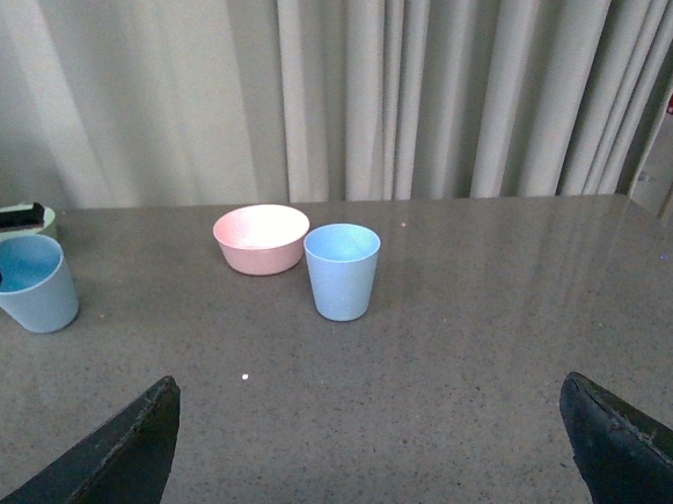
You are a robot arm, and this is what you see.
(1) What width must the gripper clear to close on the cup at (x=342, y=252)?
Solution: approx. 6.5 centimetres
(2) Report the depth value at the cup at (x=342, y=252).
Solution: approx. 50.4 centimetres
(3) Give me a length estimate for the cup at (x=342, y=252).
Solution: approx. 10.4 centimetres
